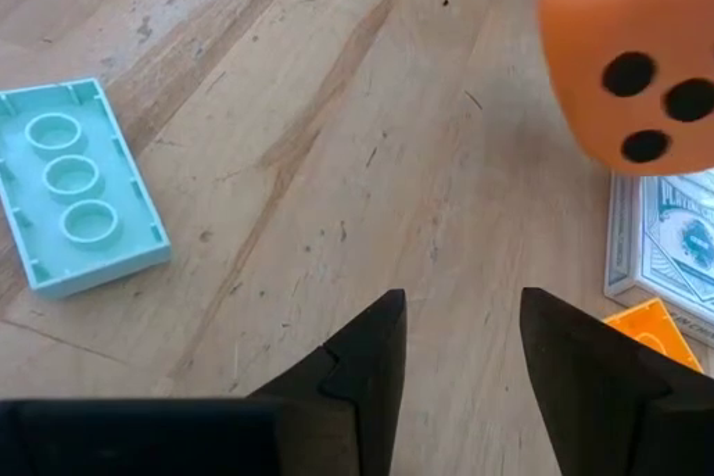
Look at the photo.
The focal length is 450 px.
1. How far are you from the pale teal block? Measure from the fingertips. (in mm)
106
